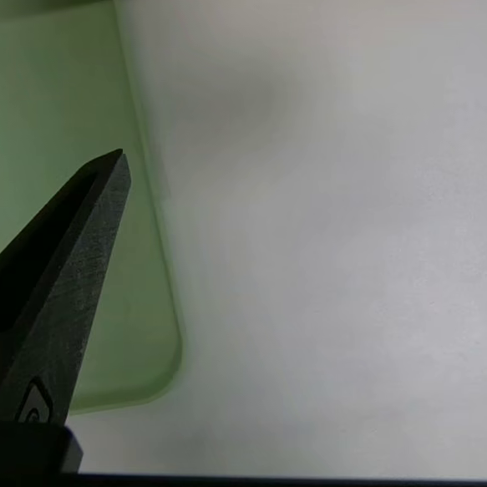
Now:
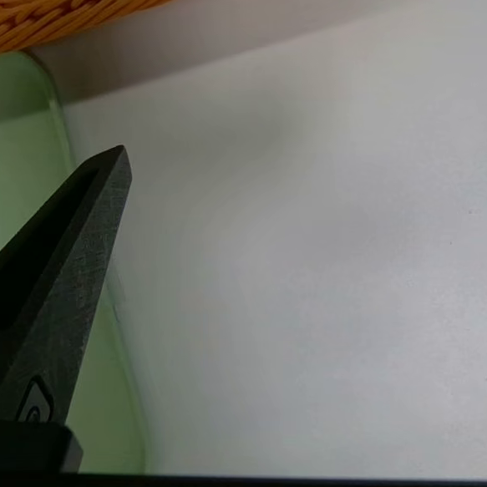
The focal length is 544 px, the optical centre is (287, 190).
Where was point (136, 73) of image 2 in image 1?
out of view
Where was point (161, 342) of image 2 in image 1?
[205, 246]
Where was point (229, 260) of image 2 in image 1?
[280, 171]
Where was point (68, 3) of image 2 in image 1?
out of view
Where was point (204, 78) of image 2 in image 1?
out of view
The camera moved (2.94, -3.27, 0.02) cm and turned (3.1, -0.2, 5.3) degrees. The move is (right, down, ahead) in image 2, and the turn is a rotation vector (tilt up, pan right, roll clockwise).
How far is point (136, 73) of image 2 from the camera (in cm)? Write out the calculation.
In image 1: out of view, so can't triangulate
Depth: about 30.6 cm
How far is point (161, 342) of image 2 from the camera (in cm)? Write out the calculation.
In image 1: (205, 246)
Lens distortion: small
Corrected for the turn = (205, 246) rotated by (-3.1, 0.2, -5.3) degrees = (213, 283)
Shift in y = 283 - 342 = -59 px
Pixels from centre = 283 - 190 = 93 px
Depth = (focal length * move down - pixels from centre * move ahead) / shift = (544 * (-3.27) - 93 * 0.02) / (-59) = (-1778.88 - 1.86) / (-59) = -1780.74 / (-59) = 30.2 cm
